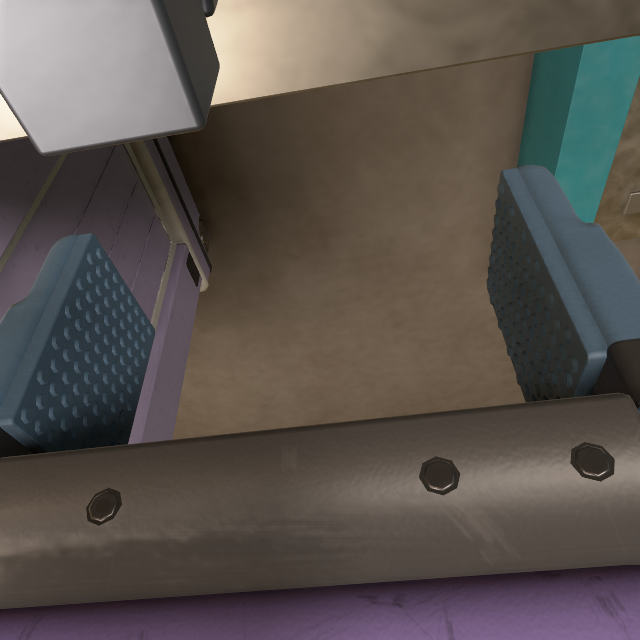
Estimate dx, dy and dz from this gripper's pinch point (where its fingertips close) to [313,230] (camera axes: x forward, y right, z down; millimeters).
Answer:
(1270, -14, -232)

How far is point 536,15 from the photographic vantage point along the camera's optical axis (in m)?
0.235

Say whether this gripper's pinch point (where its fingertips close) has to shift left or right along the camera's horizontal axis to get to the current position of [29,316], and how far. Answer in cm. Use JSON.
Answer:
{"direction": "left", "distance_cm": 5.5}

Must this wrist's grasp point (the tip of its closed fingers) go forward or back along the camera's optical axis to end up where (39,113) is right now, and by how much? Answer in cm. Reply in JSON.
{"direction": "forward", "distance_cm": 3.1}

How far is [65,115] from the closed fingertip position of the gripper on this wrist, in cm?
9.8

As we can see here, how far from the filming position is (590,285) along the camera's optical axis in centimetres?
8.5

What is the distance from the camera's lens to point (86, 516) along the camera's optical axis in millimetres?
66

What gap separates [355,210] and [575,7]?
1.131m

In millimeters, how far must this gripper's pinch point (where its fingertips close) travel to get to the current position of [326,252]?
1344

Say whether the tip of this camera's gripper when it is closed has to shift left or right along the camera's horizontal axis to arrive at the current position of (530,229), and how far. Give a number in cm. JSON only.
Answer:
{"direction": "right", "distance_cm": 4.5}

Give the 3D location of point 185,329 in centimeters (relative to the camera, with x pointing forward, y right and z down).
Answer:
(109.8, -29.1, 2.1)

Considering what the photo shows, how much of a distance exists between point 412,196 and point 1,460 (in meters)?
1.328

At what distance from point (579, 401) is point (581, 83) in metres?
1.023

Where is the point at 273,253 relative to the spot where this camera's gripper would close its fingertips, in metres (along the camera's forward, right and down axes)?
(1.330, -0.130, -0.177)

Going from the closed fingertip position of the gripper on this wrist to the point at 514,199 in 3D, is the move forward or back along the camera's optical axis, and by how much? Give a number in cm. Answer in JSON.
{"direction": "back", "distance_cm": 2.6}

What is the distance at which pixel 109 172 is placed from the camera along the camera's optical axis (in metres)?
0.890

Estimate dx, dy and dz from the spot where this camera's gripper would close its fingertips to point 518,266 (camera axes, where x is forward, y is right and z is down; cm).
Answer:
(-2.4, 4.6, 0.4)

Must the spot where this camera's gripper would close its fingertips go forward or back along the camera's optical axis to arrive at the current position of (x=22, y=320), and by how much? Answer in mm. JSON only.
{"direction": "back", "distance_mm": 28}

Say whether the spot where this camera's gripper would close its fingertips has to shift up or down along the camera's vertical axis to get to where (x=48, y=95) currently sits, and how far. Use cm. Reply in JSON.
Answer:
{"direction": "up", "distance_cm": 5.5}

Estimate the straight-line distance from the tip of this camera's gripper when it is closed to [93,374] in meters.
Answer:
0.057
